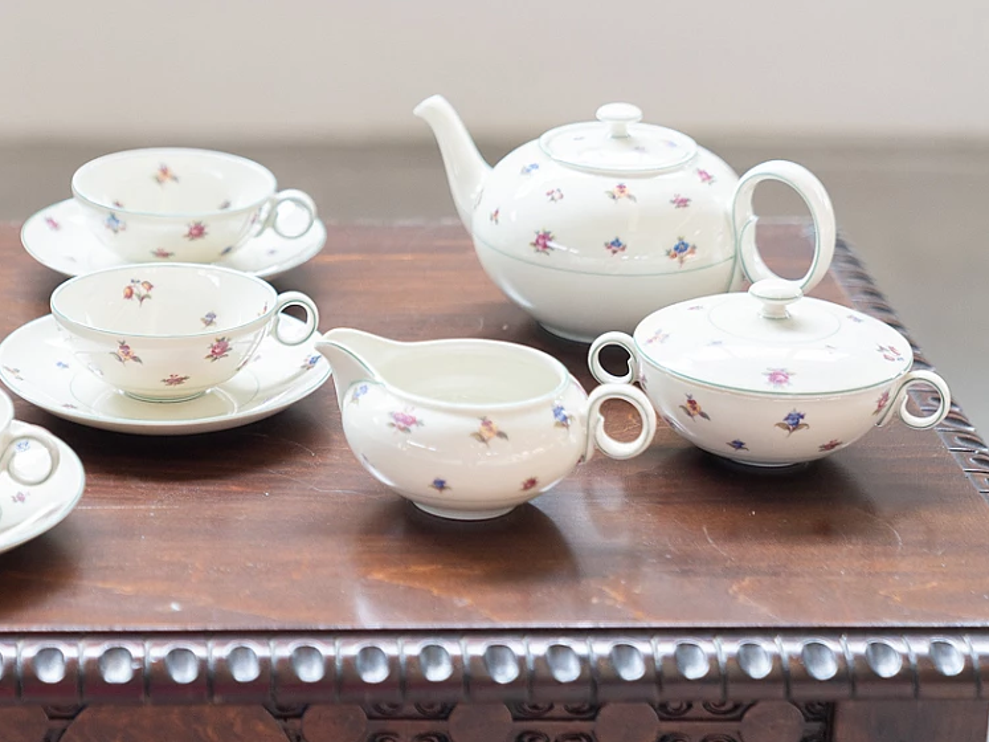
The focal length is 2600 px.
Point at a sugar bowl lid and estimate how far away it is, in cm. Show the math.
Location: (773, 342)
Edge pixels: (634, 335), (912, 355)
Size in the image = sqrt((912 - 634)**2 + (355 - 335)**2) = 279 px
Physical size ~ 11.7 cm
Depth = focal length * physical size / size in the image = 2600 * 11.7 / 279 = 109.0 cm
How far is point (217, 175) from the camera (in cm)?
139.2
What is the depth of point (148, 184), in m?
1.391
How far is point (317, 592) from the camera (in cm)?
100.3
